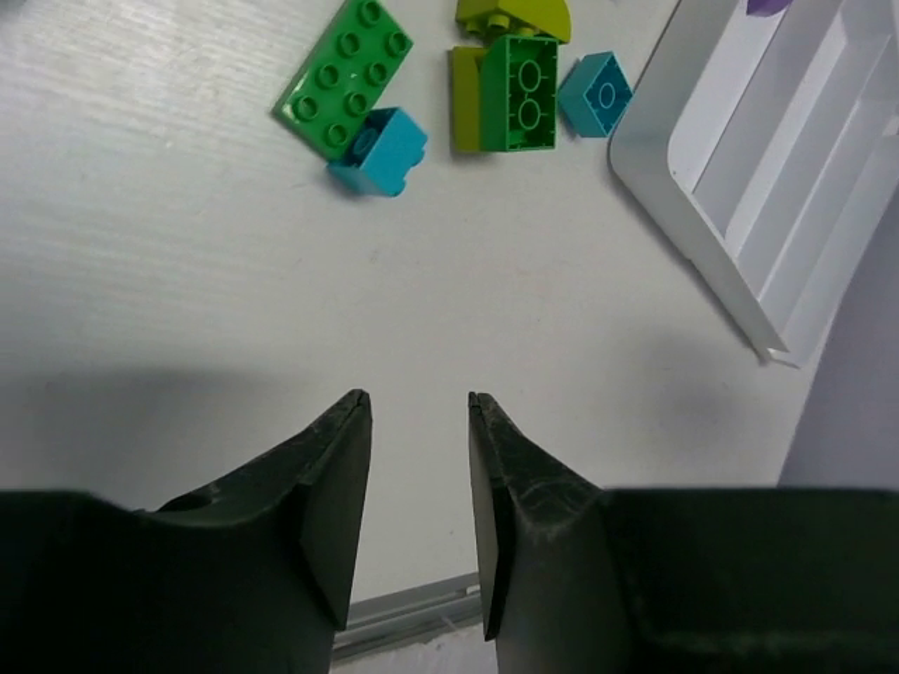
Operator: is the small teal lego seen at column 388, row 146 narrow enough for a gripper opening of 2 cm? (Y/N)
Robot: N
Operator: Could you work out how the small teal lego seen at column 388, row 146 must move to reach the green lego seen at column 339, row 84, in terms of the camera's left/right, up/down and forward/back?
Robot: left 2.1 cm; up 2.7 cm; forward 0.3 cm
